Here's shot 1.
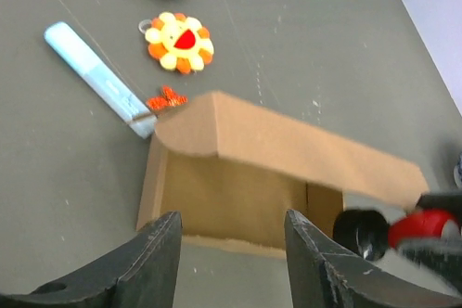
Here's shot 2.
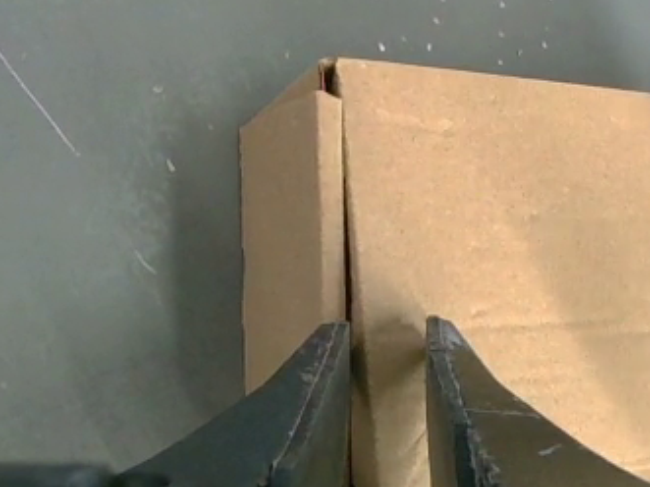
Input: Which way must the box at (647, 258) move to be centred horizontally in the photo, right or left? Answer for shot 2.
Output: left
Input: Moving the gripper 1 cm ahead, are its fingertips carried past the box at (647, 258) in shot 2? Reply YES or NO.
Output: NO
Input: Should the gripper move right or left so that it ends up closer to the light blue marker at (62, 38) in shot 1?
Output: left
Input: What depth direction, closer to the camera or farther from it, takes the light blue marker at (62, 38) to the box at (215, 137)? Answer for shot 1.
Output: closer
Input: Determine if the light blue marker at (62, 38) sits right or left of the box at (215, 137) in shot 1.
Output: left
